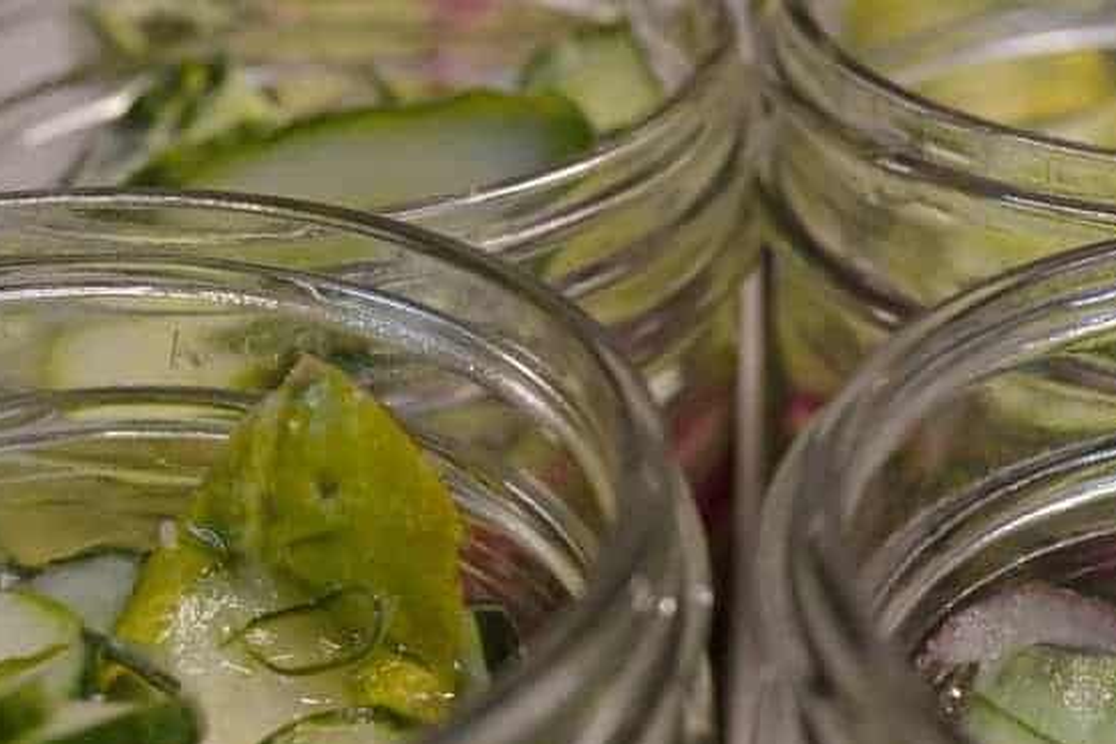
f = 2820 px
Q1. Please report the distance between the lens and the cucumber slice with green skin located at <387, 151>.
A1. The depth is 9.6 in.

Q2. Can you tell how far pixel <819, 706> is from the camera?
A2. Approximately 6.2 in.

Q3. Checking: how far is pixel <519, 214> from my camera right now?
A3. About 8.7 in from the camera.

